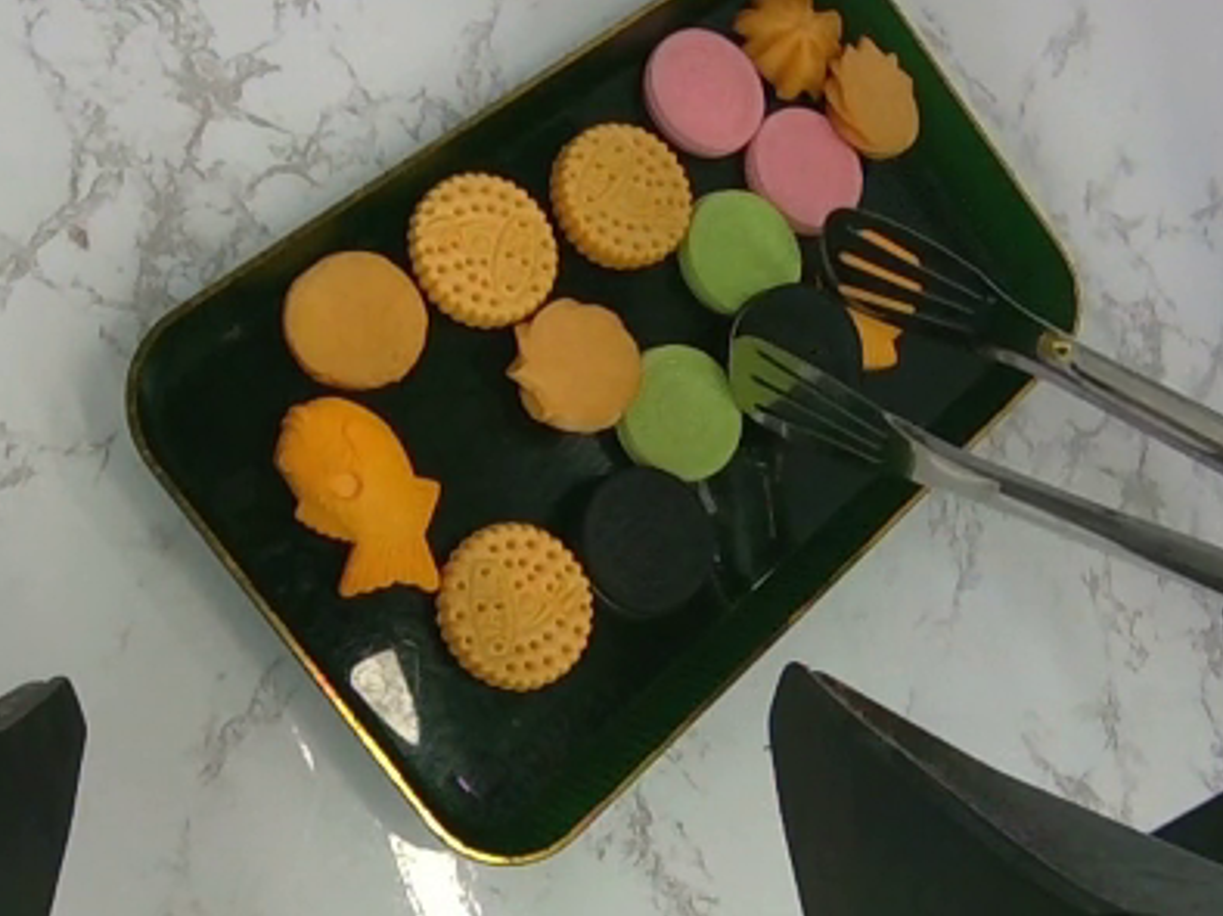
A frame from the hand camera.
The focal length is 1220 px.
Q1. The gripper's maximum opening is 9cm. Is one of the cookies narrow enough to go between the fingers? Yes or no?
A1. Yes

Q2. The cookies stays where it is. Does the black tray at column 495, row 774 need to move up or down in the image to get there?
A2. up

